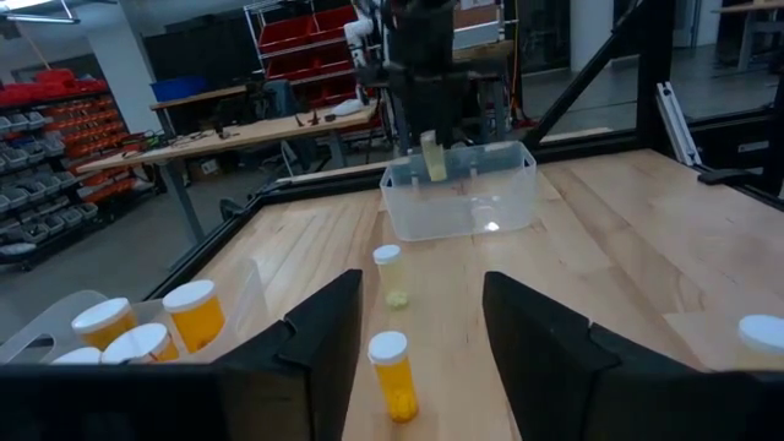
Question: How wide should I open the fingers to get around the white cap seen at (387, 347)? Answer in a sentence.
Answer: The estimated width of the white cap seen at (387, 347) is 1.0 inches.

